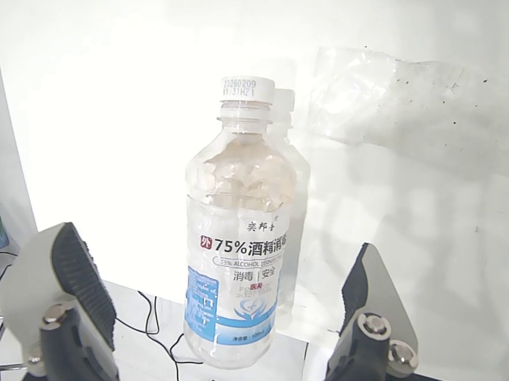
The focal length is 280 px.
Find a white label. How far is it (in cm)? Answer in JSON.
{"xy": [234, 249], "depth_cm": 15.2}
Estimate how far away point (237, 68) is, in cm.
17.6
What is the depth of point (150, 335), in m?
1.260
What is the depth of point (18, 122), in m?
0.284
